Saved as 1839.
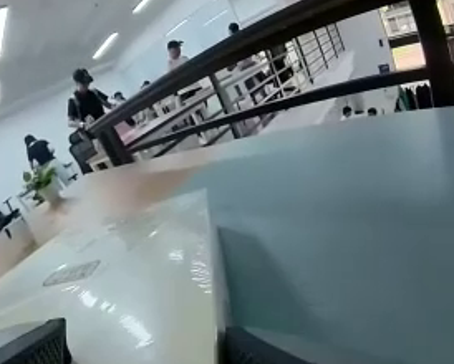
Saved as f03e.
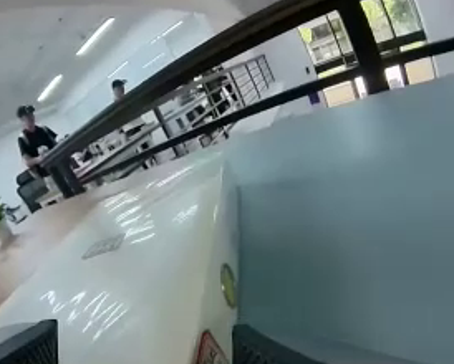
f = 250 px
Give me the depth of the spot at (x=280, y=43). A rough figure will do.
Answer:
611 centimetres
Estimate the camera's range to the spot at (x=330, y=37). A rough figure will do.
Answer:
590 centimetres
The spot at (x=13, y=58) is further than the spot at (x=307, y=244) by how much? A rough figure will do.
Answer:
316 centimetres
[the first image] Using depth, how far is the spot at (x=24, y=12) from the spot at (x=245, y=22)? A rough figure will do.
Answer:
402 centimetres
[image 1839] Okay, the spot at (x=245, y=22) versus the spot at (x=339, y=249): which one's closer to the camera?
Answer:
the spot at (x=339, y=249)
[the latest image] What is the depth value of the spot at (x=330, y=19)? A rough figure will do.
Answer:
559 centimetres
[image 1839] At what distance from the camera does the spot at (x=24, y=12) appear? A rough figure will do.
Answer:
278 centimetres
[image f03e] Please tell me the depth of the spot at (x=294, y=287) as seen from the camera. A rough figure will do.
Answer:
18 centimetres
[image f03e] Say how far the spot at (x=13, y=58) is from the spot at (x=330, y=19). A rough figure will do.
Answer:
691 centimetres
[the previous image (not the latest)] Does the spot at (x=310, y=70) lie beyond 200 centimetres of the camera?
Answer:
yes
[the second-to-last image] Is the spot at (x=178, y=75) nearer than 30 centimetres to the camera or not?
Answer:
no
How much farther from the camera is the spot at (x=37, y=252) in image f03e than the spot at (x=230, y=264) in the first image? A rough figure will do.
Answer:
22 centimetres
